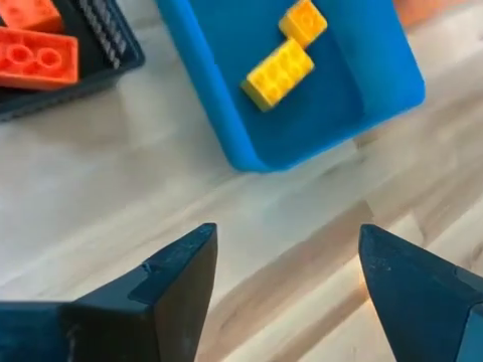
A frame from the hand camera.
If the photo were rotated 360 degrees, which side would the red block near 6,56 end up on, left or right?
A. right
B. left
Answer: B
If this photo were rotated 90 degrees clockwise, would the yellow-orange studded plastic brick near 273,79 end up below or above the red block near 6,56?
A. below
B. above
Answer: A
